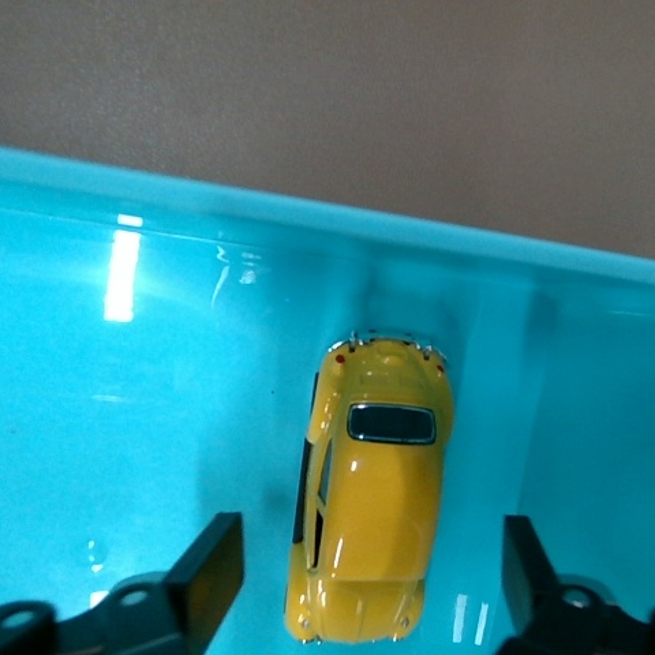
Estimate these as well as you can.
Relative to the jaws, the side-to-side position of the yellow beetle car at 382,408 is 3 mm to the right.
The in-plane displacement between the gripper axis and the turquoise bin at 646,403 amounts to 78 mm to the right and 44 mm up.
The z-distance from the camera to the yellow beetle car at 382,408 is 153 mm.
